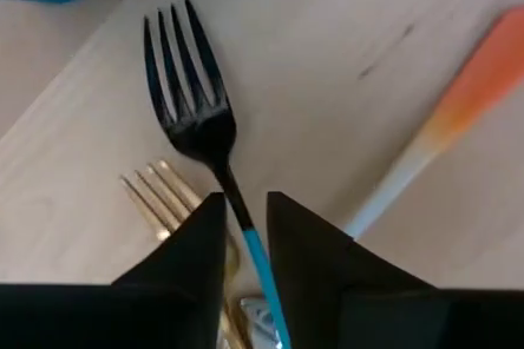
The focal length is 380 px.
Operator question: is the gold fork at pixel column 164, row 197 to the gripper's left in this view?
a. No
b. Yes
b
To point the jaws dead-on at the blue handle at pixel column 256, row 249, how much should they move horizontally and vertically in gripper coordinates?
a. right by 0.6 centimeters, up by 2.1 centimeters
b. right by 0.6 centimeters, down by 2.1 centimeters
b
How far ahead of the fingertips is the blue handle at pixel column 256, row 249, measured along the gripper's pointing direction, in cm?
1.0 centimeters
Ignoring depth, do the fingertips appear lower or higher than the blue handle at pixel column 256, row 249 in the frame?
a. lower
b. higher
b
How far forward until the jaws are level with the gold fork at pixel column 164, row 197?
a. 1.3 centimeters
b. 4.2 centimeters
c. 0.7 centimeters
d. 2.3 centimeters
d
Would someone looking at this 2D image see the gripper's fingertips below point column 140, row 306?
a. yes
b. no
b
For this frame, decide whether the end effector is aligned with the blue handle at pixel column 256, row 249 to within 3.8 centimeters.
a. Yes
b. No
a
